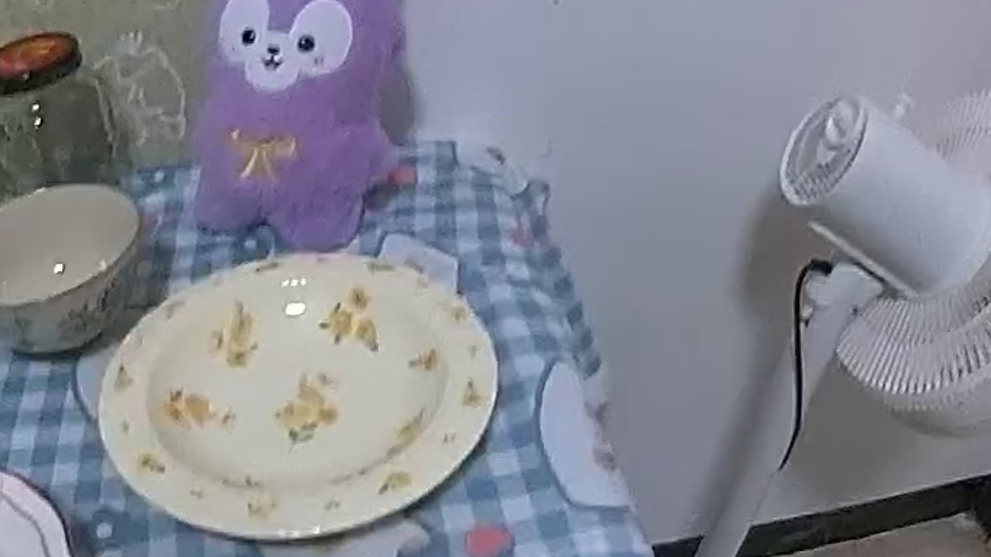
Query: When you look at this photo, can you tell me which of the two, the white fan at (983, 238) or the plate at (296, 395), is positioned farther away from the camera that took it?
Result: the white fan
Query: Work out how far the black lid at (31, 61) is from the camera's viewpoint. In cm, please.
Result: approx. 52.3 cm
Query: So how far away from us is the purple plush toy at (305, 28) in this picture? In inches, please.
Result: approx. 20.8 in
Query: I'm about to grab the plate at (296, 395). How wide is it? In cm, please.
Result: approx. 20.4 cm
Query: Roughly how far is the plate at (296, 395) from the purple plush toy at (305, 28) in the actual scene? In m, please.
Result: approx. 0.229 m
